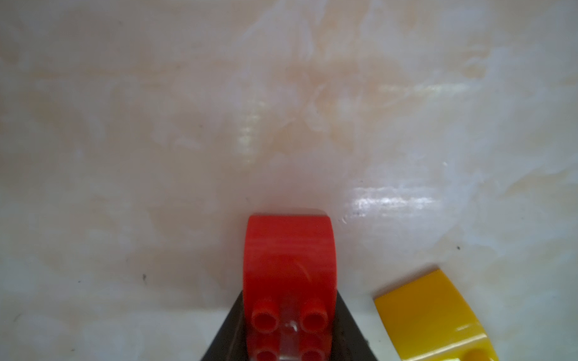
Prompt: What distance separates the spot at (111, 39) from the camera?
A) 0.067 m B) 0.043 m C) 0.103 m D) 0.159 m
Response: A) 0.067 m

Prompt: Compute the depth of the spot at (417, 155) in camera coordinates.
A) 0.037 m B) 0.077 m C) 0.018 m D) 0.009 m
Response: B) 0.077 m

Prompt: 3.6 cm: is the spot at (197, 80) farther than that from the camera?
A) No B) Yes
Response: B) Yes

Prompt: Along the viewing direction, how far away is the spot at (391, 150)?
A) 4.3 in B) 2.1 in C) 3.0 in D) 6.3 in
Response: C) 3.0 in

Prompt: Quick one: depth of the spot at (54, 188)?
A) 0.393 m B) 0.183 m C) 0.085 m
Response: C) 0.085 m

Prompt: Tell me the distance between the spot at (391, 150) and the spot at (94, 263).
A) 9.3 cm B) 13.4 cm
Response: B) 13.4 cm

